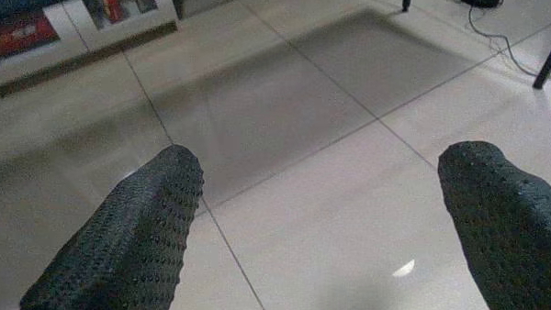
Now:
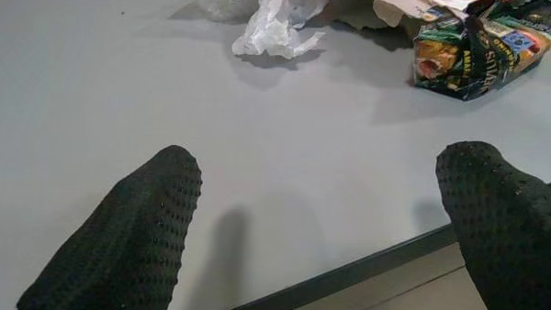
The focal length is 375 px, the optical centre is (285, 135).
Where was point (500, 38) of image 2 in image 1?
out of view
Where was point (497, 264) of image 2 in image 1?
on the gripper
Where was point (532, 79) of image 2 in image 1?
out of view
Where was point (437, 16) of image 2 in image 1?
out of view
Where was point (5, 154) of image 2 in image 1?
out of view
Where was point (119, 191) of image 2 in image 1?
on the gripper
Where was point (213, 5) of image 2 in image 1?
out of view
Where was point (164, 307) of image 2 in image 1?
on the gripper
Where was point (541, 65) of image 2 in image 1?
out of view
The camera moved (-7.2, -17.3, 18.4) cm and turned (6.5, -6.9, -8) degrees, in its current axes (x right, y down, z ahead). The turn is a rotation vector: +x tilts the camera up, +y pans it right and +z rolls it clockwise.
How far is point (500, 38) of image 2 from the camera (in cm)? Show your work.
Match in image 1: out of view, so can't triangulate
Depth by eye: about 18.8 cm
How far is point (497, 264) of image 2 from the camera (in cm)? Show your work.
Match in image 1: it moves with the camera, so can't triangulate
Depth by eye: about 7.4 cm
